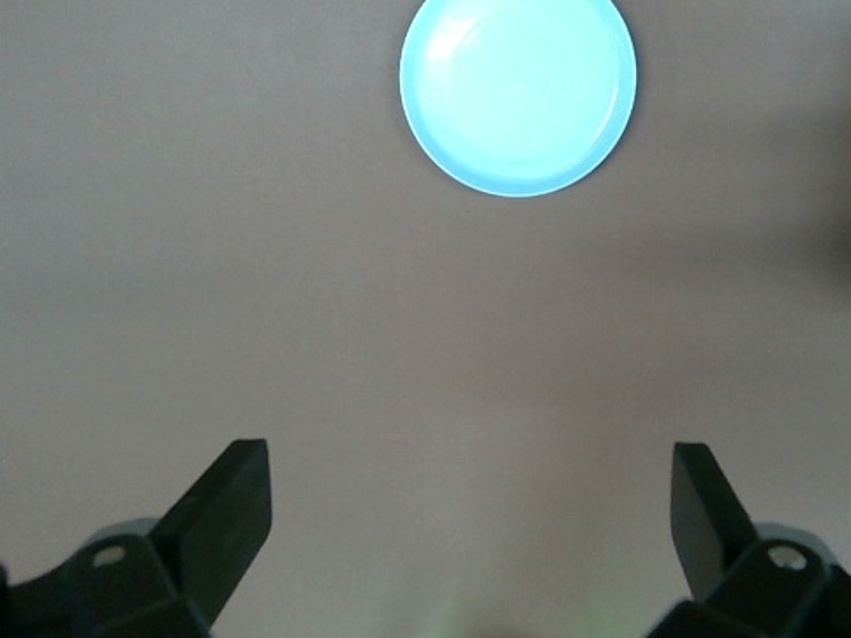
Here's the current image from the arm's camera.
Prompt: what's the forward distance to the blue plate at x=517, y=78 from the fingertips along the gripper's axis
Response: 0.392 meters

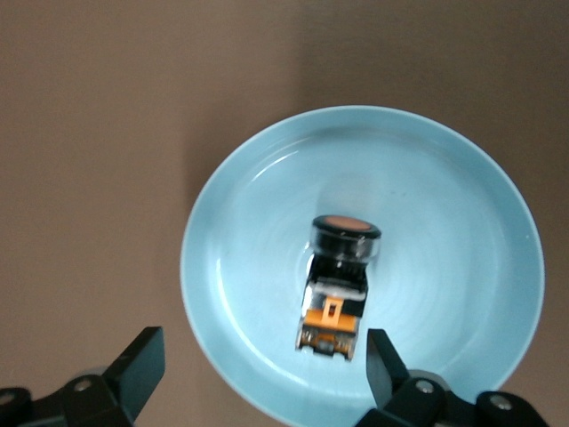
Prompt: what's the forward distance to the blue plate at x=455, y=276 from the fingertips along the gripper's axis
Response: 0.021 meters

